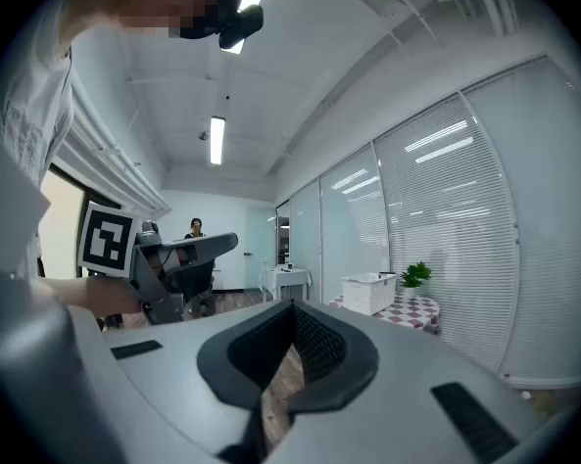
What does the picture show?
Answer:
A wide-angle view past a gripper's black jaws into a white room with glass partitions and blinds, a plant and a white basket on a checked tablecloth, and a person in the background.
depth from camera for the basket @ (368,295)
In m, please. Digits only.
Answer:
0.78
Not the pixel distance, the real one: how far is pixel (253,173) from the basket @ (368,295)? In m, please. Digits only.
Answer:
4.46
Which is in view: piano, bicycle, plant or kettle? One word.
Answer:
Plant
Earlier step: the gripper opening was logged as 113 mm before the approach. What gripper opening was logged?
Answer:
The logged gripper opening was 113 mm.
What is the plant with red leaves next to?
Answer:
Its leaves are green; it's by a white basket.
